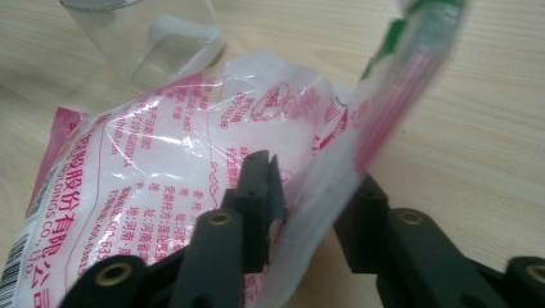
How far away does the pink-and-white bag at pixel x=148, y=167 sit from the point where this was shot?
101 mm, roughly.
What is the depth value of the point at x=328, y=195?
Maybe 78 mm.
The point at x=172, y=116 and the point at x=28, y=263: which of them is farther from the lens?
The point at x=172, y=116 lies farther out.
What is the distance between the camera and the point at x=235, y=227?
I'd say 63 mm.
